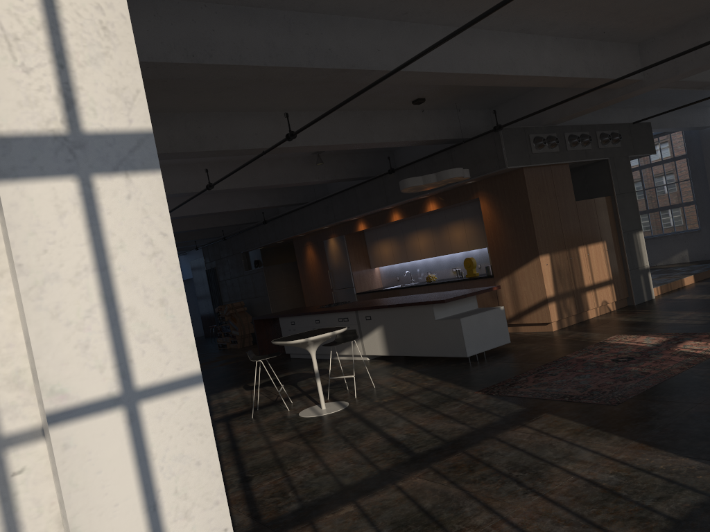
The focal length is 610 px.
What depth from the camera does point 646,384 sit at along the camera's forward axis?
19.3 feet

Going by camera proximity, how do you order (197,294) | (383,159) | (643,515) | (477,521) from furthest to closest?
(197,294) > (383,159) > (477,521) > (643,515)

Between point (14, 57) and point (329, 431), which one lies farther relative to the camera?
point (329, 431)

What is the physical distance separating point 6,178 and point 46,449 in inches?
28.3

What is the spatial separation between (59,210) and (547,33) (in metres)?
7.03

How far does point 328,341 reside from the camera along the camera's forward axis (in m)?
11.6

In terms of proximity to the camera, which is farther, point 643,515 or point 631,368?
point 631,368

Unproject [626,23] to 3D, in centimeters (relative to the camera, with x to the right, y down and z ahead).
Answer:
(304, -317, 761)

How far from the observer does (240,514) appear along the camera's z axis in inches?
179

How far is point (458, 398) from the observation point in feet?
22.2

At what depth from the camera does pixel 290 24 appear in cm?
540

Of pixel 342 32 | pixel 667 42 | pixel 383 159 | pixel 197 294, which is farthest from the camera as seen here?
pixel 197 294

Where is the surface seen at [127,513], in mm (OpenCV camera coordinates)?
(-669, 620, 1622)

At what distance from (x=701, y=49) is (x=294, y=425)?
7.00 m

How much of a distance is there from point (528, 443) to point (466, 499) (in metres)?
1.06

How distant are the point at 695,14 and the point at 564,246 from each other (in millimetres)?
3889

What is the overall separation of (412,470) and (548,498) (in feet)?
4.15

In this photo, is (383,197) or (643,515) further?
(383,197)

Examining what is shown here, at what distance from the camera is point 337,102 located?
8618mm

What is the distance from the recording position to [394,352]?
9.97 metres

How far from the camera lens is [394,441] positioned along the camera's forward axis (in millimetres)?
5633

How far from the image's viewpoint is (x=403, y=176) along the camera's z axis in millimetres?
11557

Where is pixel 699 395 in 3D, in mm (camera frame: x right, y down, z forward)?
(2727, 997, 5251)
